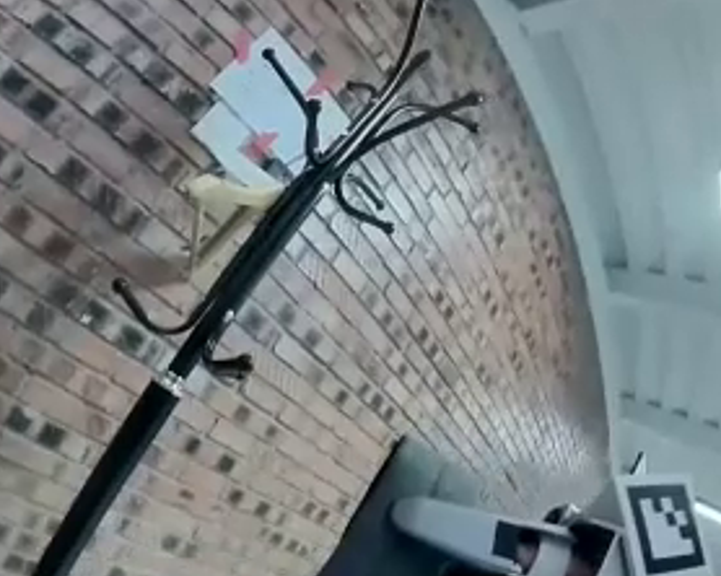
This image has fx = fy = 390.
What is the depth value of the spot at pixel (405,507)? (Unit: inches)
8.1 inches
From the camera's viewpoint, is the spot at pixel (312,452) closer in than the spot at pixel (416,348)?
yes
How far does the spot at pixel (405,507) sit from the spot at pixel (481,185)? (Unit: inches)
50.1 inches
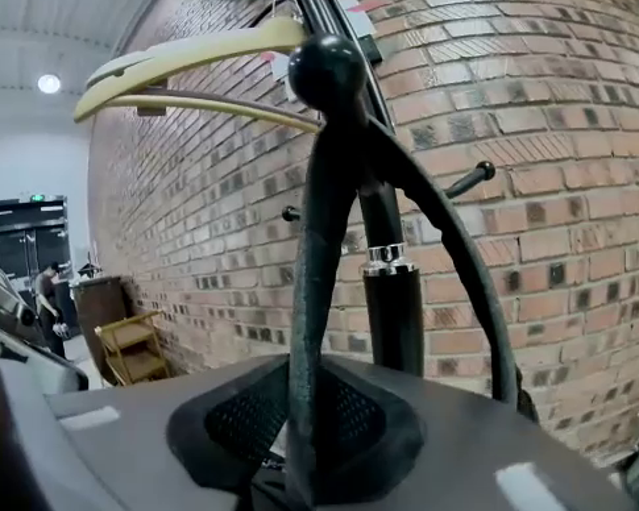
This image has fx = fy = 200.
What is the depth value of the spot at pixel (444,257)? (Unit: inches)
13.7 inches
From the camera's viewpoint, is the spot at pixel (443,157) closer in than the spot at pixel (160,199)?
yes
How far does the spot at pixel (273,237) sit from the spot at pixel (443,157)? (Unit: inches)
16.7 inches
